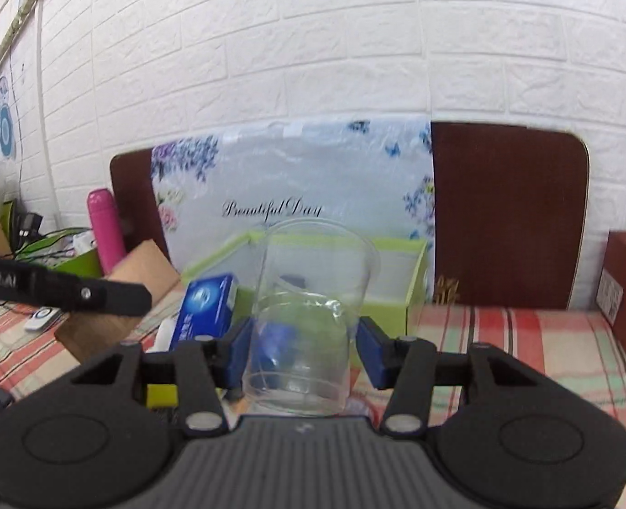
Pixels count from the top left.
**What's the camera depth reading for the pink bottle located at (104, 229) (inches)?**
approximately 23.8 inches

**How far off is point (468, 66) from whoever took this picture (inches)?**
approximately 13.6 inches

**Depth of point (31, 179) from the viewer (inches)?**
approximately 33.6 inches

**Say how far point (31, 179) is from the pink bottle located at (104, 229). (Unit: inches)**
approximately 24.9 inches

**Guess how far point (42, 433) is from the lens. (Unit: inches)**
approximately 1.6 inches

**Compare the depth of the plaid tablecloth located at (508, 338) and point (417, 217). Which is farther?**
point (417, 217)

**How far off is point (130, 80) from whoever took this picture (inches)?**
approximately 21.5 inches

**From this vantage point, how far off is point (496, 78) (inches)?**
approximately 13.3 inches

